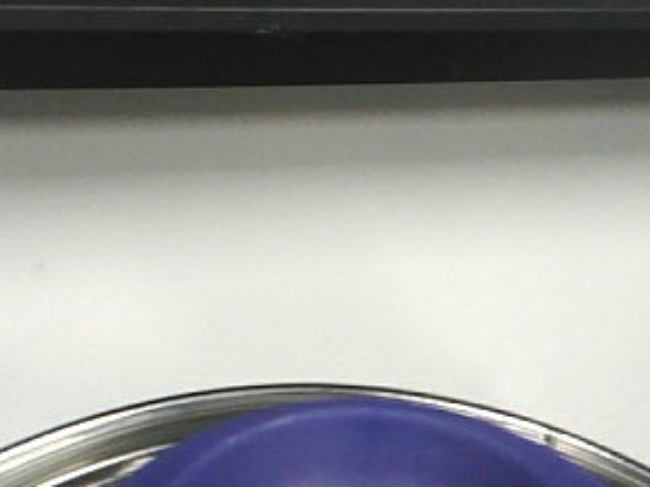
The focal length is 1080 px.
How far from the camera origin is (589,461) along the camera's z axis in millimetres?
181

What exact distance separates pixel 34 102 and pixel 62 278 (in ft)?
0.201

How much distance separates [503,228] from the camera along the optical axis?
428 millimetres

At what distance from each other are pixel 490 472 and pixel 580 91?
0.325m

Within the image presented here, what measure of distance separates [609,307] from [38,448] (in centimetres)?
32.1

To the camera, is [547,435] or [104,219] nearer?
[547,435]

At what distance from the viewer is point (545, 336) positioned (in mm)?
450

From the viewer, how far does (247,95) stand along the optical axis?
14.88 inches

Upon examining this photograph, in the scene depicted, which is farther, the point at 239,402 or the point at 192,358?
the point at 192,358

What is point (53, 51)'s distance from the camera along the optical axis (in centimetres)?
28.5

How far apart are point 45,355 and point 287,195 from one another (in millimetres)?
102

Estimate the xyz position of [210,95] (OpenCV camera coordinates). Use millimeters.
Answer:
(-39, -50, 374)

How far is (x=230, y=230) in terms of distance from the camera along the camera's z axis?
0.391 metres

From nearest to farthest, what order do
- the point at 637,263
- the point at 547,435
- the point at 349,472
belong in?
1. the point at 349,472
2. the point at 547,435
3. the point at 637,263

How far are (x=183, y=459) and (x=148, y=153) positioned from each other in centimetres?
26.5

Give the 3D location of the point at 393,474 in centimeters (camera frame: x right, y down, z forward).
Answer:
(0.7, 2.5, 11.8)

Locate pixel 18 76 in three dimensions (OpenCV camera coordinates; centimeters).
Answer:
(-7.8, -4.3, 28.7)

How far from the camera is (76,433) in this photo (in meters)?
0.185

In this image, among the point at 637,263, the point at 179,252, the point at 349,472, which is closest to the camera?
the point at 349,472

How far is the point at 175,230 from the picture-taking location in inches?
15.15

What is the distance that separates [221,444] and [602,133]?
0.339 metres

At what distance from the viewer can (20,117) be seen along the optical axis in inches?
14.02

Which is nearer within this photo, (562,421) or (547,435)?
(547,435)
